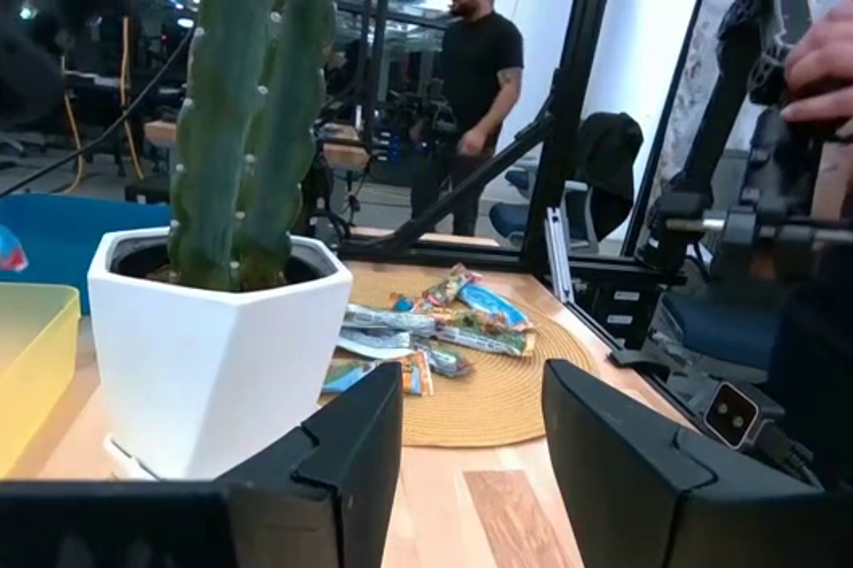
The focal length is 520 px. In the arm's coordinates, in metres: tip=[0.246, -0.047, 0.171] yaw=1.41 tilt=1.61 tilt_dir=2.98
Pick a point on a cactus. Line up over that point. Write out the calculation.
Cactus: at (262, 39)
Going straight down, the gripper lands: below the picture
Gap right in the picture ≈ -0.100 m
Gap up in the picture ≈ 0.167 m
Picture right, in the arm's axes = (cos(yaw), sin(yaw)) = (cos(1.41), sin(1.41)) = (0.160, 0.987)
Picture up, in the arm's axes = (-sin(yaw), cos(yaw)) = (-0.987, 0.160)
Move = gap right · picture right + gap up · picture up = -0.100 · (0.160, 0.987) + 0.167 · (-0.987, 0.160) = (-0.181, -0.072) m
New position = tip + move = (0.246, -0.047) + (-0.181, -0.072) = (0.065, -0.119) m
Length of the move = √((-0.181)² + (-0.072)²) = 0.195 m
Lined up already (within 0.02 m)? 0.195 ≥ 0.02, so no
